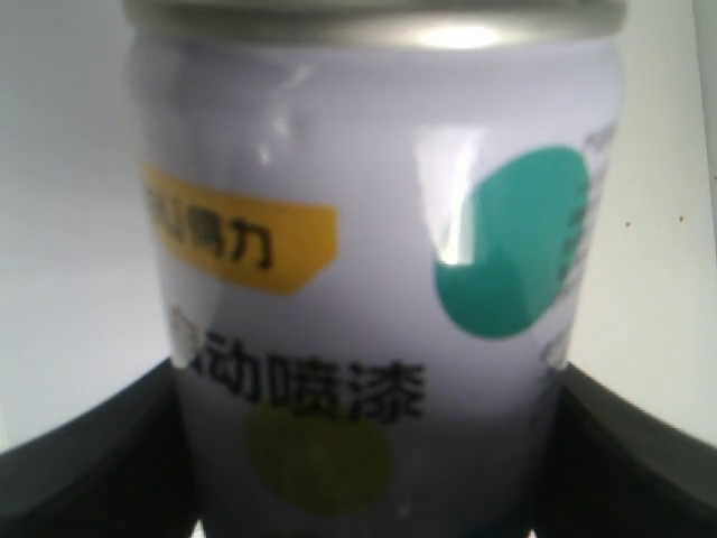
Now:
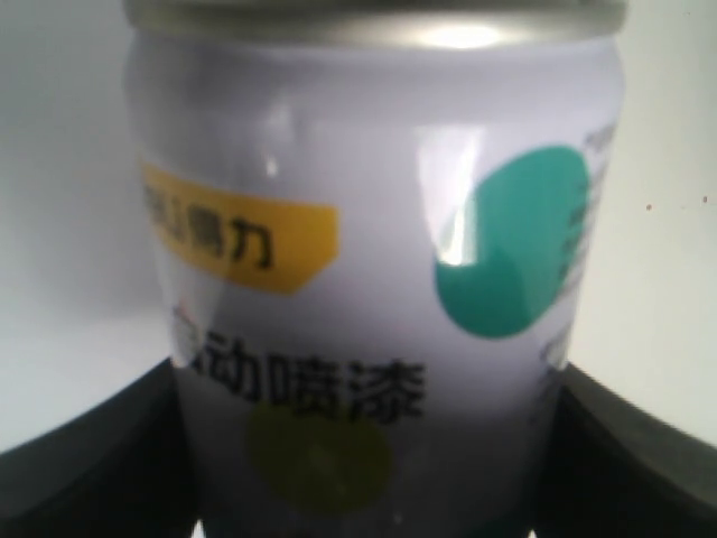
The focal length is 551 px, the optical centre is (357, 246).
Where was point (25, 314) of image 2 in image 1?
[120, 299]
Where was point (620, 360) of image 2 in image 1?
[606, 363]
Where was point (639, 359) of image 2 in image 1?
[624, 363]
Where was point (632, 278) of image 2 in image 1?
[617, 291]
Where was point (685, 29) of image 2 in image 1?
[668, 73]
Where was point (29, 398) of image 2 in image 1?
[120, 364]
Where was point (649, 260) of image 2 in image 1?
[633, 275]
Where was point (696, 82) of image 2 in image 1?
[678, 119]
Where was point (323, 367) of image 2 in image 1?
moved
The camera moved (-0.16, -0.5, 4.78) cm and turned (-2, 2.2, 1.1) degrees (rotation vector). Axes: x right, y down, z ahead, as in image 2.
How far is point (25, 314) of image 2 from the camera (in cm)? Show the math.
Same point in image 1: (120, 299)
Lens distortion: small
Without the rotation = (120, 299) rotated by (2, -2.2, -1.1) degrees = (96, 285)
Disparity in x = 96 - 25 = 71 px
Pixels from centre = 96 - 357 = -261 px
Depth = (focal length · move right - pixels from centre · move ahead) / disparity = (551 · (-0.16) - (-261) · 4.78) / 71 = (-88.16 - (-1247.58)) / 71 = 1159.42 / 71 = 16.3 cm
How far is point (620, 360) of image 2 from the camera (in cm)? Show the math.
Same point in image 1: (606, 363)
Lens distortion: small
Without the rotation = (606, 363) rotated by (2, -2.2, -1.1) degrees = (581, 337)
Disparity in x = 581 - 620 = -39 px
Pixels from centre = 581 - 357 = 224 px
Depth = (focal length · move right - pixels from centre · move ahead) / disparity = (551 · (-0.16) - 224 · 4.78) / (-39) = (-88.16 - 1070.72) / (-39) = -1158.88 / (-39) = 29.7 cm
